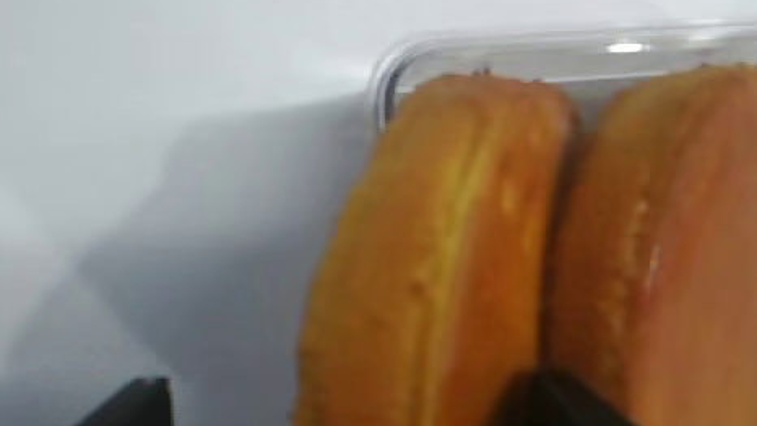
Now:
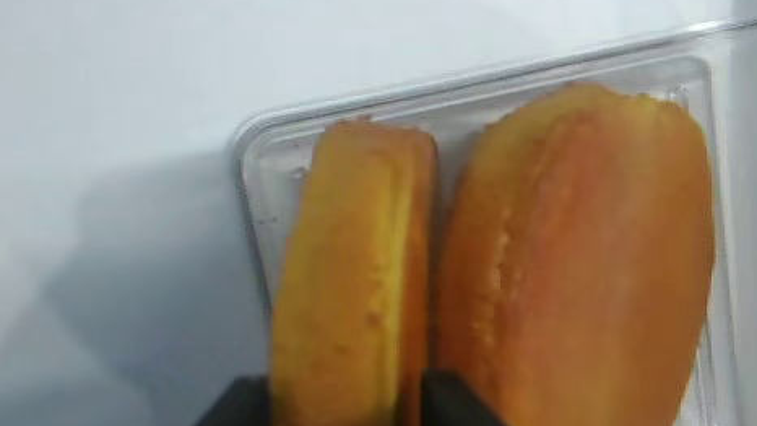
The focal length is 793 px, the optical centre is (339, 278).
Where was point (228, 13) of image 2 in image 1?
out of view
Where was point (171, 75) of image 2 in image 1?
[199, 24]
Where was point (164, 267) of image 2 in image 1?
[181, 251]
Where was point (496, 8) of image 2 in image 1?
out of view
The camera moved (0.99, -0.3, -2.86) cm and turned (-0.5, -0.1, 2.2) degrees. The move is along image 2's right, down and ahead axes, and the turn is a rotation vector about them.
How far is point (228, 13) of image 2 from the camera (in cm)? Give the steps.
In image 1: out of view, so can't triangulate
Depth by eye ~ 18.5 cm
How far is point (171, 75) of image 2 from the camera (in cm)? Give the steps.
In image 1: (199, 24)
Lens distortion: small
Corrected for the turn = (199, 24) rotated by (0.5, 0.1, -2.2) degrees = (190, 22)
Parallax in y = 22 - 75 = -53 px
Pixels from centre = 22 - 278 = -256 px
Depth = (focal length * move down - pixels from centre * move ahead) / parallax = (793 * (-0.3) - (-256) * (-2.86)) / (-53) = (-237.9 - 732.16) / (-53) = -970.06 / (-53) = 18.3 cm
